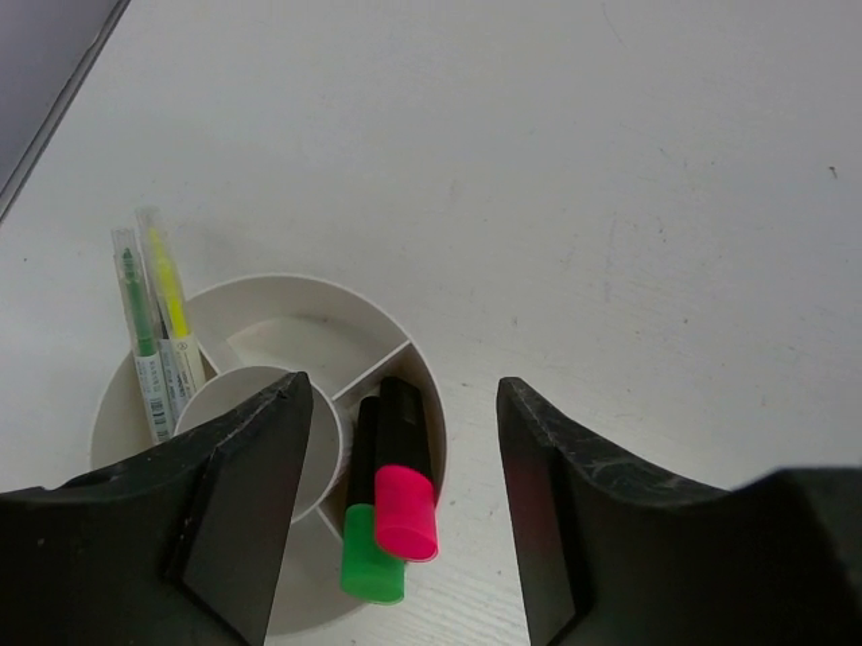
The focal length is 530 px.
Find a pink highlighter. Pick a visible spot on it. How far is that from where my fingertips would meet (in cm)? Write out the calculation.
Where the fingertips would meet: pixel (401, 387), depth ≈ 14.9 cm
Pink highlighter: pixel (406, 498), depth ≈ 20.5 cm
Ahead = object depth − fingertip depth = 20.5 − 14.9 = 5.6 cm
Right of the fingertips ≈ 0.0 cm
Down from the fingertips ≈ 4.9 cm
Straight-line distance = √(ahead² + right² + down²) = √(5.6² + 0.0² + 4.9²) = 7.4 cm
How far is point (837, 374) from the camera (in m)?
0.339
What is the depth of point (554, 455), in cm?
8.8
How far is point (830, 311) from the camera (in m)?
0.348
